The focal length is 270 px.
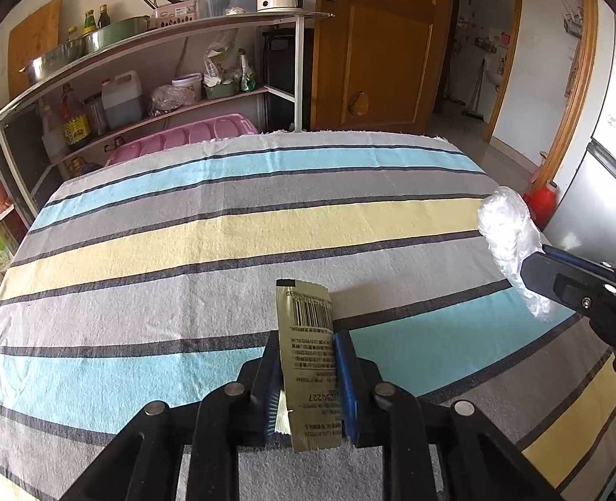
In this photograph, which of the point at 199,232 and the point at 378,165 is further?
the point at 378,165

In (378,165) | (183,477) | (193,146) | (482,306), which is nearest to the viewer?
(183,477)

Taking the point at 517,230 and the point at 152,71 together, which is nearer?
the point at 517,230

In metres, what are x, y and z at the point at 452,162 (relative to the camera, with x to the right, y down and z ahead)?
(0.176, -0.111, 0.280)

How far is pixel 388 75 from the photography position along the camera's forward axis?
100.0 centimetres

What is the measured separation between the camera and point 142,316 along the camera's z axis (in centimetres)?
13.0

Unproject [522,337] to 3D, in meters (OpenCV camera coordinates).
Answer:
(0.139, 0.053, 0.123)

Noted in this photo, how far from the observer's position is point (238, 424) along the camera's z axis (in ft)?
0.206

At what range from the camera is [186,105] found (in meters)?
0.853

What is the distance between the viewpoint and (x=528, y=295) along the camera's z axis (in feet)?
0.320

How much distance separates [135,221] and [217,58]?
895 mm

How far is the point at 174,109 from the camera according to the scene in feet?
2.736

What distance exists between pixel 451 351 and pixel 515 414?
0.059 m

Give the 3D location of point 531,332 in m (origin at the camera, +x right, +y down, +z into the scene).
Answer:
(0.151, 0.052, 0.125)

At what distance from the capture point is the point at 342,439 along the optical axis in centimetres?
9.3

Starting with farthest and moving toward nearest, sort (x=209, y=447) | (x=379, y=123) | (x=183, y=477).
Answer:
(x=379, y=123), (x=183, y=477), (x=209, y=447)

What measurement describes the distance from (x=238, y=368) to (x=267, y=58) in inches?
48.10

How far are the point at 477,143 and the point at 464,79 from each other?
49.49 inches

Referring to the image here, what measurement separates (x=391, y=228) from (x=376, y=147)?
14.3 cm

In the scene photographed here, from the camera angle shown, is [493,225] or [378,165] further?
[378,165]

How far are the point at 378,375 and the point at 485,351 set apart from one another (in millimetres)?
86

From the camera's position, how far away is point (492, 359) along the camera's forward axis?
11.6 centimetres

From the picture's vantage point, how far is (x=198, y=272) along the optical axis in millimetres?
154
